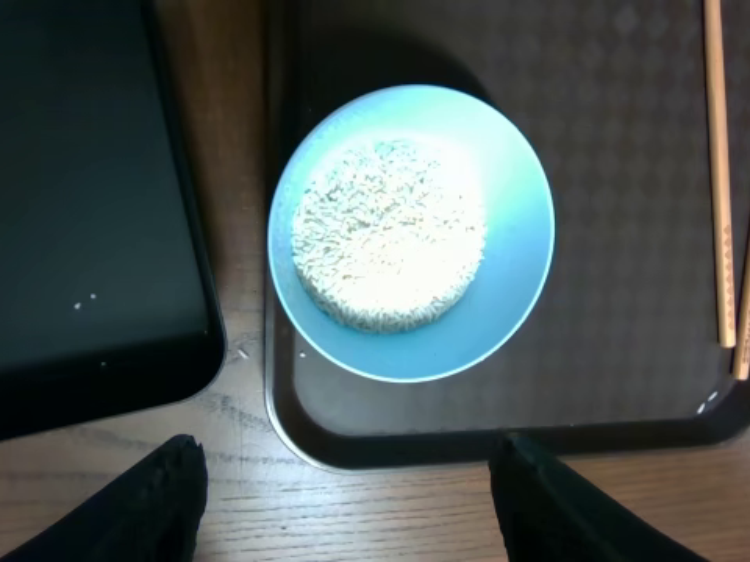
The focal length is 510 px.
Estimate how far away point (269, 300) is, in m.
0.241
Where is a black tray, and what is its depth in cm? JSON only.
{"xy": [607, 380], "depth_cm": 29.1}
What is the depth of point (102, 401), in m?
0.221
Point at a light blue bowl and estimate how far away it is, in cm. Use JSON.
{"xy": [425, 353], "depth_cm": 23.6}
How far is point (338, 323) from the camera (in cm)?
24.0
